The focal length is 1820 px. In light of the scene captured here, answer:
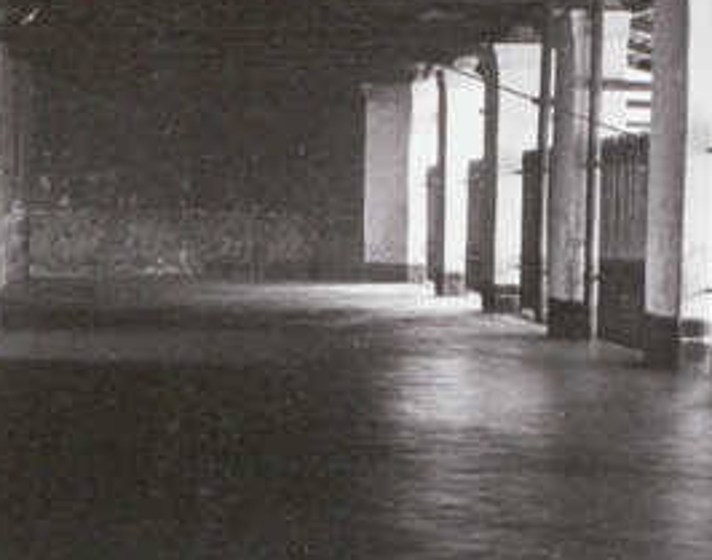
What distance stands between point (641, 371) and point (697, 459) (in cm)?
554

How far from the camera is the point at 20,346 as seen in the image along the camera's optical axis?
1587 cm

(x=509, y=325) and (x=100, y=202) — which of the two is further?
(x=100, y=202)

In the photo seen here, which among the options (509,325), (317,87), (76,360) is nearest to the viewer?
(76,360)

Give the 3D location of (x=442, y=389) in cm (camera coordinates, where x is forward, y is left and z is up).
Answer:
(1261, -60, -76)

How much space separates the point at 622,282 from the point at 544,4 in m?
3.54

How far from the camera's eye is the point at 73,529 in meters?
6.89

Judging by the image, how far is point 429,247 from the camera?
32.6m

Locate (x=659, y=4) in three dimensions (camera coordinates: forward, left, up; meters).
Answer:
(14.98, -2.51, 2.28)

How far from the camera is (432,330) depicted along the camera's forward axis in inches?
757

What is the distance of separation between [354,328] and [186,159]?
13.9 meters

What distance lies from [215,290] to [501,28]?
7.58 metres

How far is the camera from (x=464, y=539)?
21.9 feet

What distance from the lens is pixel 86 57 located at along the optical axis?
2795cm

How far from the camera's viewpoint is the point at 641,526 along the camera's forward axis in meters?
7.01

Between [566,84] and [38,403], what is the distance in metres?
9.29

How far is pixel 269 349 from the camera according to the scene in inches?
631

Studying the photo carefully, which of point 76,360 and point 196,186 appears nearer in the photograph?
point 76,360

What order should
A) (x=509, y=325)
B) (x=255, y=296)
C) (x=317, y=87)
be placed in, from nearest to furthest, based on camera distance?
(x=509, y=325) < (x=255, y=296) < (x=317, y=87)

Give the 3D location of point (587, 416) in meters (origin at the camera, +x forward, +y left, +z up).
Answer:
(11.03, -1.41, -0.83)

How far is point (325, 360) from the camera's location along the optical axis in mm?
14929

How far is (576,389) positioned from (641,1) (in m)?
8.22

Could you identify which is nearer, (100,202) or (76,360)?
(76,360)
